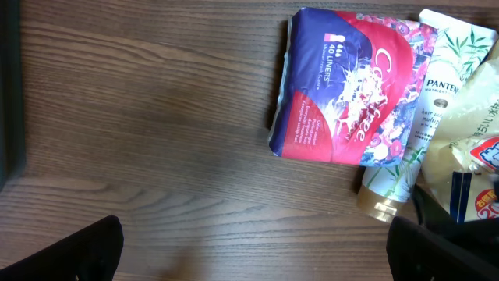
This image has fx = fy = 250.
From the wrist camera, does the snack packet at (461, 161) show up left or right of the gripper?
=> right
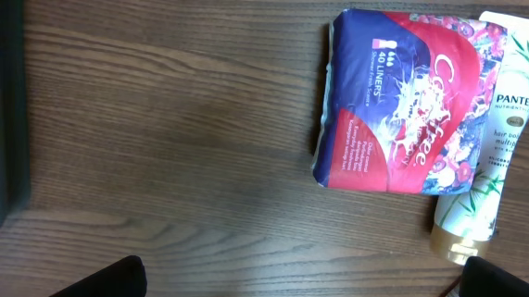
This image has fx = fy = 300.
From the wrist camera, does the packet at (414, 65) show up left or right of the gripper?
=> right
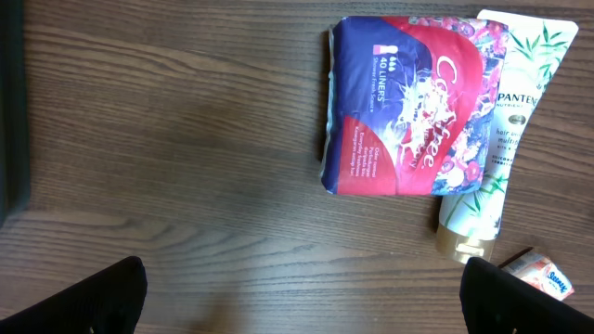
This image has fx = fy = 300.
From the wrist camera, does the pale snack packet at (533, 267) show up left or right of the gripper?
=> right
